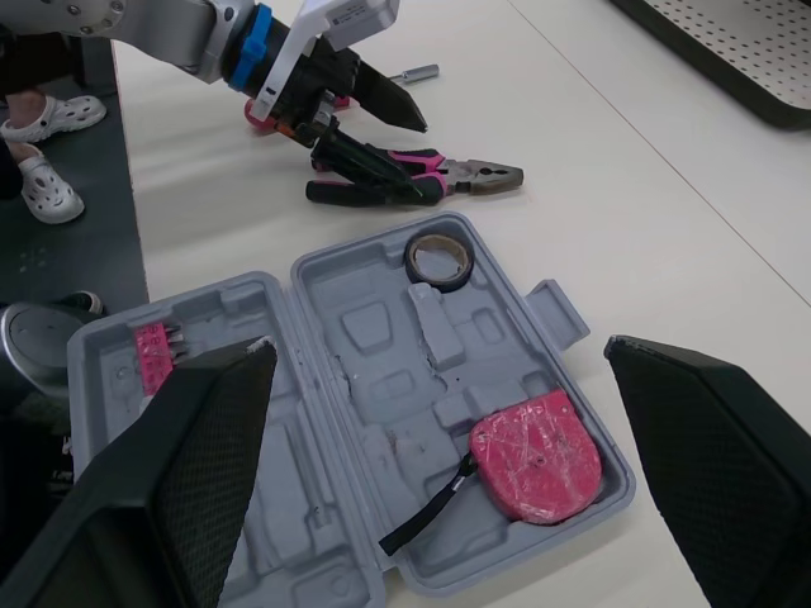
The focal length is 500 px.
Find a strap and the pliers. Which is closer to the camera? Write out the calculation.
Strap: at (407, 532), depth ≈ 21.8 cm
Pliers: at (435, 176), depth ≈ 34.9 cm
Depths: 21.8 < 34.9
Answer: strap
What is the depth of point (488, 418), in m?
0.254
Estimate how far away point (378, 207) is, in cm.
35.7
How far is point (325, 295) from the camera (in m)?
0.310
